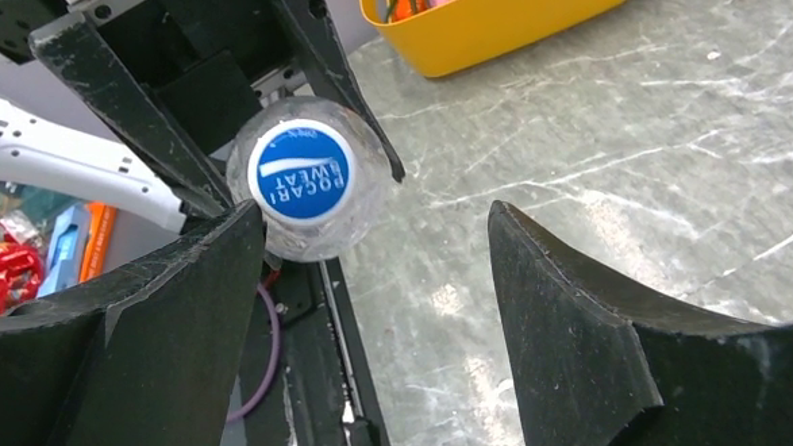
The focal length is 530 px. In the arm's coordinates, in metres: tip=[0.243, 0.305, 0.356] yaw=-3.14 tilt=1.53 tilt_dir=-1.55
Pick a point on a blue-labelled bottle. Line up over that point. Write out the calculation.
Blue-labelled bottle: at (307, 206)
Where the gripper would land: (599, 425)
Offset right in the image ≈ -0.024 m
Offset up in the image ≈ 0.010 m
Image right, in the arm's axes = (cos(yaw), sin(yaw)) = (cos(-3.14), sin(-3.14)) = (-1.000, -0.002)
Image up, in the arm's axes = (-sin(yaw), cos(yaw)) = (0.002, -1.000)
Move = offset right × image right + offset up × image up = -0.024 × (-1.000, -0.002) + 0.010 × (0.002, -1.000) = (0.024, -0.010) m
Target = tip + move = (0.243, 0.305) + (0.024, -0.010) = (0.267, 0.295) m
Distance to move = √(0.024² + (-0.010)²) = 0.026 m
Lined up before moving (within 0.02 m)? 0.026 ≥ 0.02, so no
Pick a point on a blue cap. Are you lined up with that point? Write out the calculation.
Blue cap: at (316, 147)
Where the gripper would land: (599, 425)
Offset right in the image ≈ -0.019 m
Offset up in the image ≈ 0.027 m
Image right, in the arm's axes = (cos(yaw), sin(yaw)) = (cos(-3.14), sin(-3.14)) = (-1.000, -0.002)
Image up, in the arm's axes = (-sin(yaw), cos(yaw)) = (0.002, -1.000)
Move = offset right × image right + offset up × image up = -0.019 × (-1.000, -0.002) + 0.027 × (0.002, -1.000) = (0.019, -0.027) m
Target = tip + move = (0.243, 0.305) + (0.019, -0.027) = (0.262, 0.278) m
Distance to move = √(0.019² + (-0.027)²) = 0.033 m
Lined up (within 0.02 m)? 0.033 ≥ 0.02, so no
